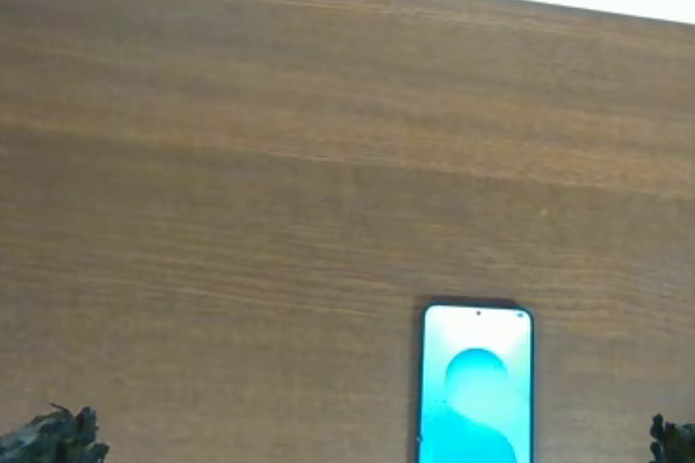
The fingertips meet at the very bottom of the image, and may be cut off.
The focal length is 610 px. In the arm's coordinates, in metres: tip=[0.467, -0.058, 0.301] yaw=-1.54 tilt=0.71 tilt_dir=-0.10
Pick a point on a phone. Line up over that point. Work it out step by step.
Phone: pixel (476, 338)
Where the gripper would land: (333, 404)
Error right in the image: about 0.092 m
Error up in the image: about 0.043 m
Image right, in the arm's axes = (cos(yaw), sin(yaw)) = (cos(-1.54), sin(-1.54)) = (0.031, -1.000)
Image up, in the arm's axes = (-sin(yaw), cos(yaw)) = (1.000, 0.031)
Move = error right * image right + error up * image up = 0.092 * (0.031, -1.000) + 0.043 * (1.000, 0.031) = (0.046, -0.091) m
Target = tip + move = (0.467, -0.058) + (0.046, -0.091) = (0.513, -0.149) m
Length of the move = sqrt(0.046^2 + (-0.091)^2) = 0.102 m
Lined up to begin with (within 0.02 m)? 0.102 >= 0.02, so no
